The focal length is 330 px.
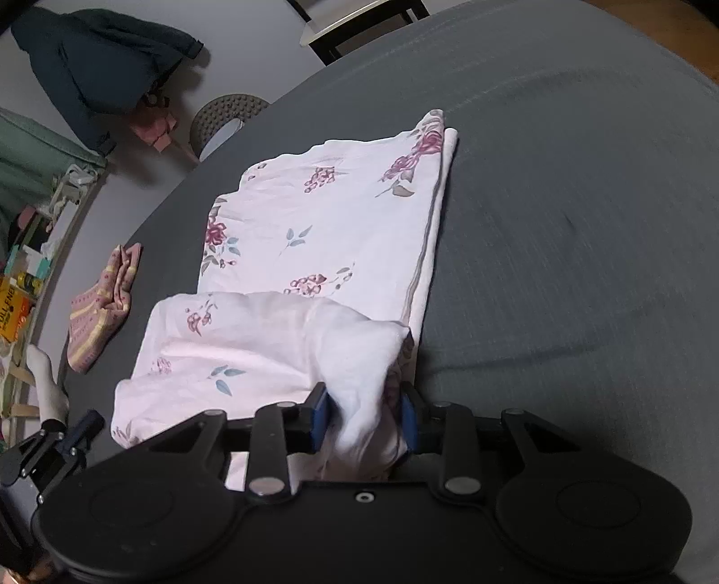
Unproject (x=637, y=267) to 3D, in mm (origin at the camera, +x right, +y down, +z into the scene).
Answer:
(120, -19, 110)

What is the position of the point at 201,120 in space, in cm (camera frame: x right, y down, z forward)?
(-82.2, -94.7, 130.9)

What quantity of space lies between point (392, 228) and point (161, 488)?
6.61 inches

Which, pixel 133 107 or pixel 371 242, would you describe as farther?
pixel 133 107

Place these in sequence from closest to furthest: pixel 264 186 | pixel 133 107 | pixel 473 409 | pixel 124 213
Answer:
1. pixel 473 409
2. pixel 264 186
3. pixel 133 107
4. pixel 124 213

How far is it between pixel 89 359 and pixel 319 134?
51.6 cm

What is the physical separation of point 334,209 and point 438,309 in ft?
0.359

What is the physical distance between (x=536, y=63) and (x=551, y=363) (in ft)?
0.758

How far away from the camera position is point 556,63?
0.171 m

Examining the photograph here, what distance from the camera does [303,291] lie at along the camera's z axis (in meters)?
0.206

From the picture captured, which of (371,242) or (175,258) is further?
(175,258)

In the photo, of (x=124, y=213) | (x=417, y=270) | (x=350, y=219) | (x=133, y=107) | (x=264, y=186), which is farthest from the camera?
(x=124, y=213)

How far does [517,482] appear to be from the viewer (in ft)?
0.176

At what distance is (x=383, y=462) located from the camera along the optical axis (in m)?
0.118

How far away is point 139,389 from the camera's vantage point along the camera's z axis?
0.507ft

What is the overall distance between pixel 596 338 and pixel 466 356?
5.9cm

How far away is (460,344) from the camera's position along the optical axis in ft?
0.476

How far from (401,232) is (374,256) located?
0.020m

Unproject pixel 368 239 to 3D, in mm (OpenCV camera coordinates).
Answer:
(1, -41, 192)

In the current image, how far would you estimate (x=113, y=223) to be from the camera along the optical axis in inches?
41.80

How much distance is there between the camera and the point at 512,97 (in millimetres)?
180

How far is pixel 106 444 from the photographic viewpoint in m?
0.322

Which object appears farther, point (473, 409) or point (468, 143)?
point (468, 143)
